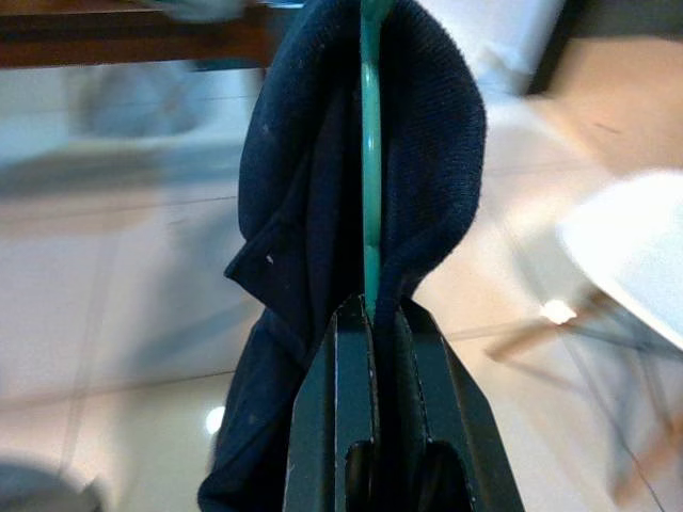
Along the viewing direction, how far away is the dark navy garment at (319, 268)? 13.0 centimeters.
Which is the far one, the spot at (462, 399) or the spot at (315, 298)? The spot at (315, 298).
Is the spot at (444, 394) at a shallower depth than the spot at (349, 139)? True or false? True.
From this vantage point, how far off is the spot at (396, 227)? 9.5 centimeters.
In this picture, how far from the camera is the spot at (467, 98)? 8.5 centimeters.
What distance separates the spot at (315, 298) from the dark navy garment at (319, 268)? 1.0 centimeters.
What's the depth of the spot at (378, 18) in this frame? 9.0 centimeters.
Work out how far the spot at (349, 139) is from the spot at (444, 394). 6.9 centimeters.
